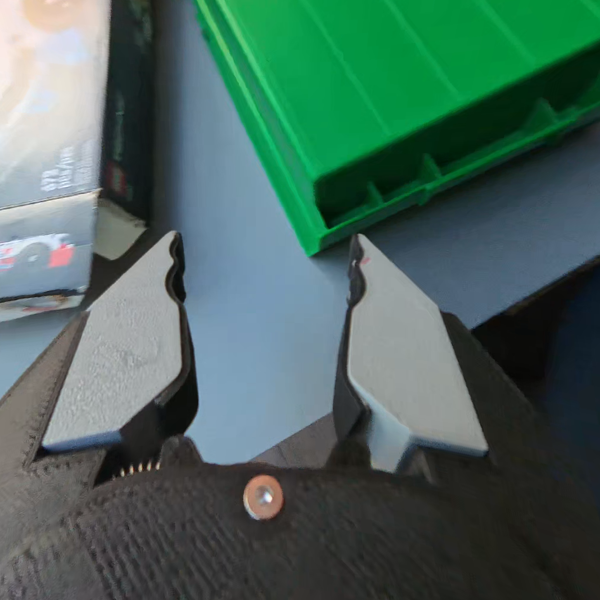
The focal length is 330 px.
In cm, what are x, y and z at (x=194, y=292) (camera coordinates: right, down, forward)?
(-8.6, -0.9, 26.0)

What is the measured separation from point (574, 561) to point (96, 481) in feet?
0.24

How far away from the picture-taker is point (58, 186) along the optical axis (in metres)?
0.20

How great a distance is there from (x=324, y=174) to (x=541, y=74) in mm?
107

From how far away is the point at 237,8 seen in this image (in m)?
0.17

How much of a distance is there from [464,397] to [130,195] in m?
0.25

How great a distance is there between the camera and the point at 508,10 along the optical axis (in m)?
0.15

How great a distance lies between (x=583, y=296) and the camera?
0.827 ft

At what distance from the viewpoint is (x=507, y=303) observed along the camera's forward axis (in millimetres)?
236

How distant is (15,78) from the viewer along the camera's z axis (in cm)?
22.6

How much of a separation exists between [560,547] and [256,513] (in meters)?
0.04

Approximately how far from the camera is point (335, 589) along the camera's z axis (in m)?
0.05

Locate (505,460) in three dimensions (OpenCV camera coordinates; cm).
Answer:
(3.5, 2.7, 6.6)

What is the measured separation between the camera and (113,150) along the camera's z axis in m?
0.22

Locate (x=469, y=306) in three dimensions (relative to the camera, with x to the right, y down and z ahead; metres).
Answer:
(0.111, 0.000, 0.238)

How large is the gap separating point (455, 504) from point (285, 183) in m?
0.20

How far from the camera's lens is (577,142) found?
0.24m
